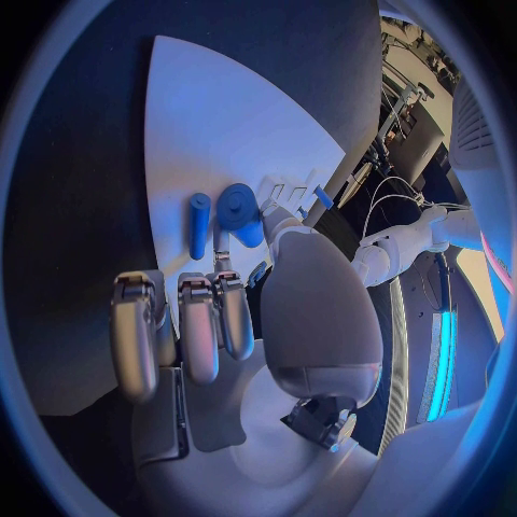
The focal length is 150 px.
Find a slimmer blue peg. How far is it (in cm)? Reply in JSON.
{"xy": [199, 223], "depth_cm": 9.4}
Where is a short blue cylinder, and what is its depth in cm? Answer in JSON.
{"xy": [239, 212], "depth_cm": 11.8}
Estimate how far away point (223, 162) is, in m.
0.09
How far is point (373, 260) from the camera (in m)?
0.30
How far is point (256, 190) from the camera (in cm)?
14.6
